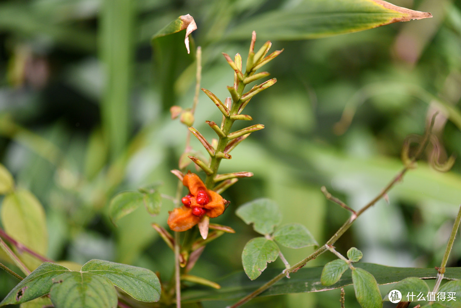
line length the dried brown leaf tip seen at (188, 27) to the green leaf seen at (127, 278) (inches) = 6
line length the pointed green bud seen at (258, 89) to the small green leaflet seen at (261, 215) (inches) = 4
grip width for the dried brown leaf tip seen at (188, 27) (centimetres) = 1
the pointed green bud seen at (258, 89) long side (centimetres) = 2
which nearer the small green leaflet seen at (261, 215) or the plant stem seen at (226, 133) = plant stem
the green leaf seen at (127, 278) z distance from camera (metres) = 0.25
